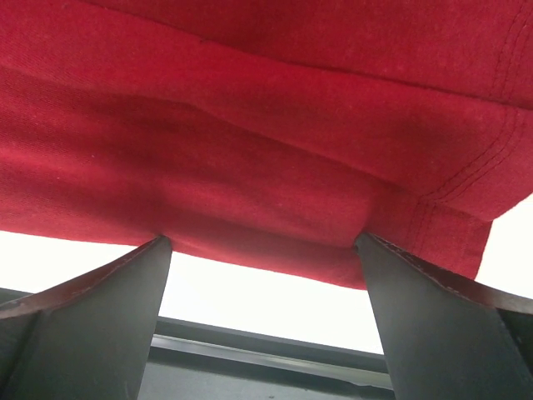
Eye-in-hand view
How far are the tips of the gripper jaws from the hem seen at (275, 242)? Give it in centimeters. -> approx 0.5 cm
